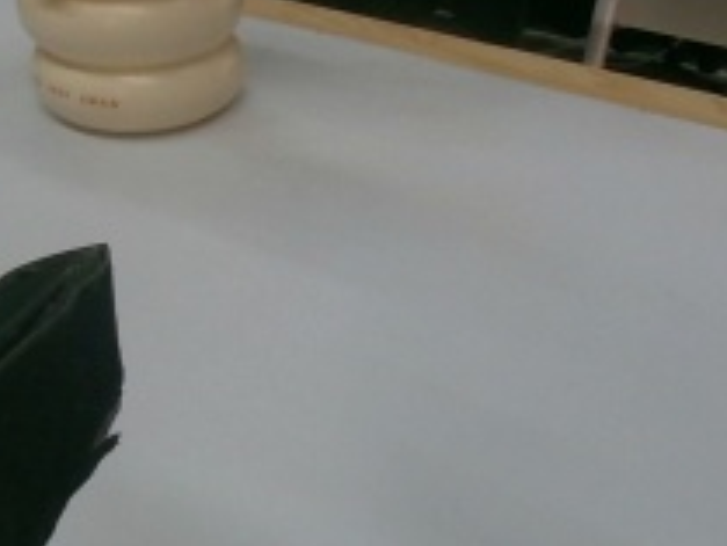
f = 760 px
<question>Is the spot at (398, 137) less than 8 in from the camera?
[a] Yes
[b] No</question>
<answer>b</answer>
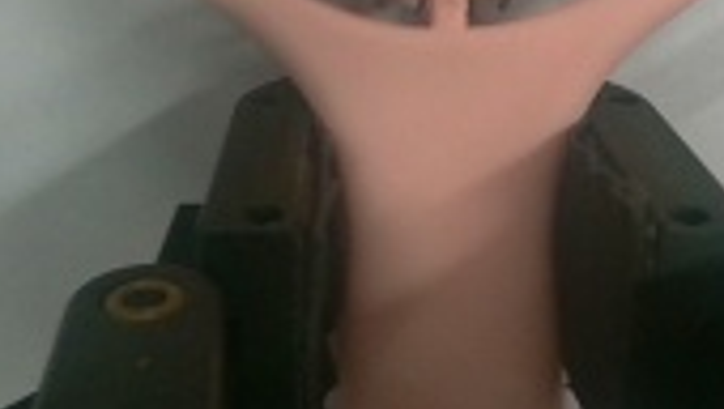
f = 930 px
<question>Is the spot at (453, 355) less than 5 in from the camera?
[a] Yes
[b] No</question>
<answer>a</answer>
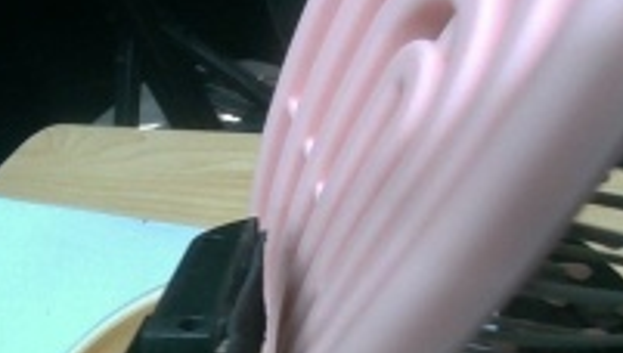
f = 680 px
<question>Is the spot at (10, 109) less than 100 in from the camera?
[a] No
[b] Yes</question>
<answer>b</answer>
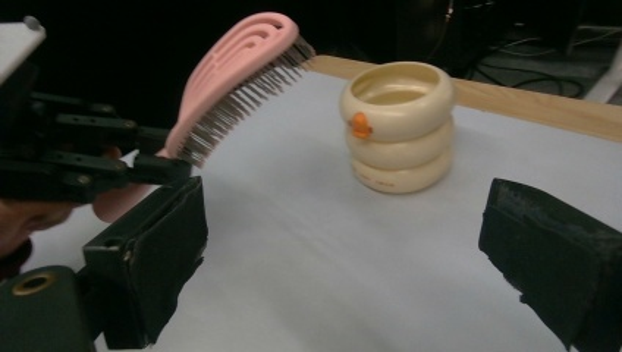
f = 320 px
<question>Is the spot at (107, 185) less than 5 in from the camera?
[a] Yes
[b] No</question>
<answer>b</answer>
